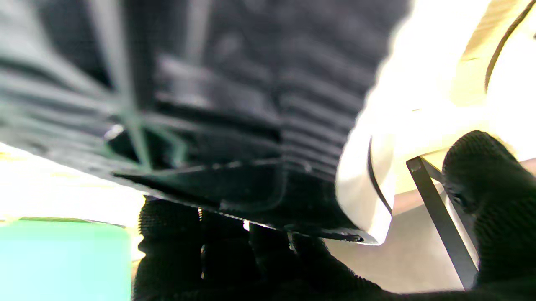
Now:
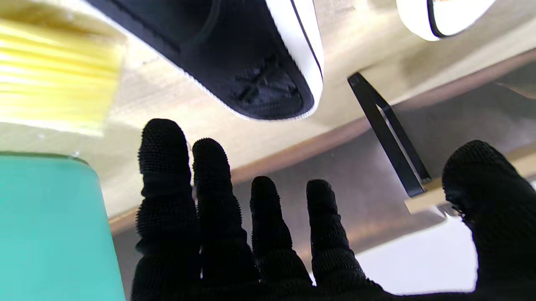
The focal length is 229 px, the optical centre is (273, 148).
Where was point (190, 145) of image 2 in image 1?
hidden
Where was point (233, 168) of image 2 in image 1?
hidden
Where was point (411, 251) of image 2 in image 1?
out of view
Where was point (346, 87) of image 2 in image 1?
[405, 169]
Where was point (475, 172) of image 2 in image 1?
on the gripper
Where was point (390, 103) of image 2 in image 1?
hidden
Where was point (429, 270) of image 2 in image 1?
out of view
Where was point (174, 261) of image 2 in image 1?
on the gripper
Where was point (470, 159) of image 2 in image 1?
on the gripper
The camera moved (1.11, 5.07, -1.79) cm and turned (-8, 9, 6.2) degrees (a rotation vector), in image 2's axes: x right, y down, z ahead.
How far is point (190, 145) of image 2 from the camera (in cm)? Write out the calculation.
In image 1: hidden, so can't triangulate
Depth by eye ≈ 28.6 cm
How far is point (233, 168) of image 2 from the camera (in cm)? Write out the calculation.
In image 1: hidden, so can't triangulate
Depth by eye ≈ 43.9 cm
